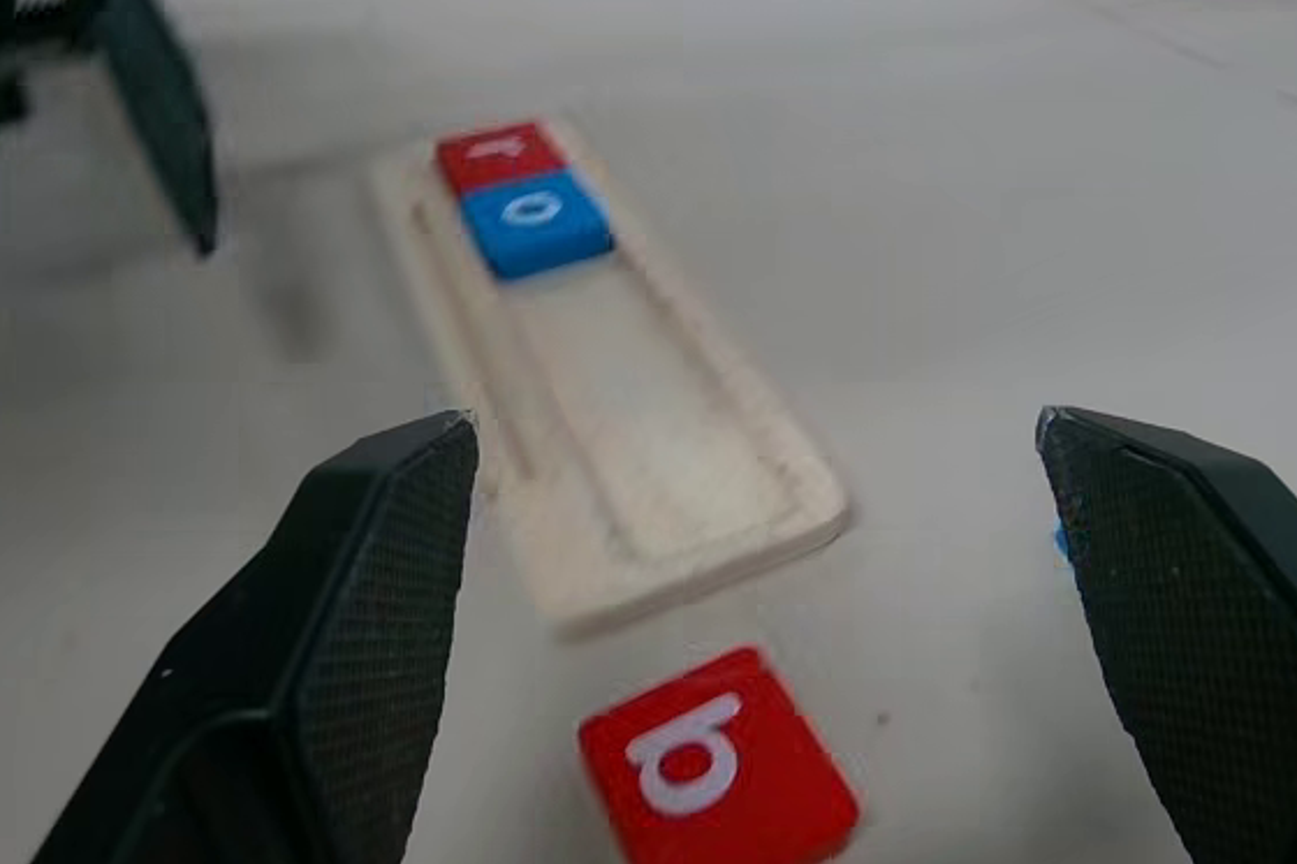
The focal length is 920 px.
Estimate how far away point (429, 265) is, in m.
0.225
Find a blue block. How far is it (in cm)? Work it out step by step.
Location: (540, 223)
Edge pixels: (475, 240), (596, 206)
Size in pixels = √((596 - 475)² + (240 - 206)²) = 126 px
Actual size ≈ 3.2 cm
Depth = focal length · actual size / size in pixels = 920 · 3.2 / 126 = 23.4 cm
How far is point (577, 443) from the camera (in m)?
0.181
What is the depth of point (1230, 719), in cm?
6.9
